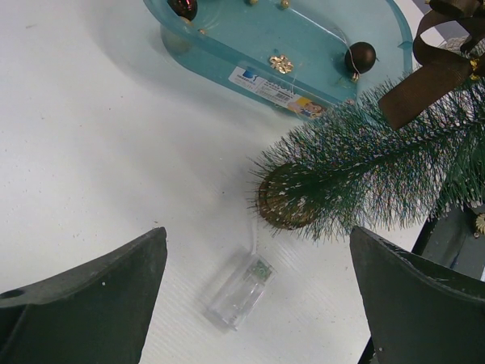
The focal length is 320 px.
Considering the bow @ (444, 70) and the brown faceted ball ornament @ (360, 57), the one nearest the gripper tips turns out to be the bow.
